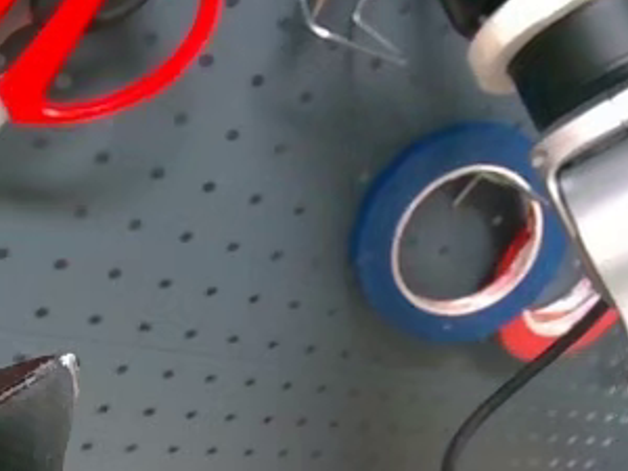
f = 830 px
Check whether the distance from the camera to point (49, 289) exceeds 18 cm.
yes
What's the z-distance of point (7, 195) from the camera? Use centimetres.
Point (7, 195) sits about 30.0 cm away.
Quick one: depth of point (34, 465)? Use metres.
Maybe 0.088 m.
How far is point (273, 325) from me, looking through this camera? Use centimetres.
About 39.8 cm from the camera.
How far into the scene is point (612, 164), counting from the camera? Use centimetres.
Close to 23.3 cm.
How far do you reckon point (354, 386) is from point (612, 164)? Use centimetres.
24.5 cm
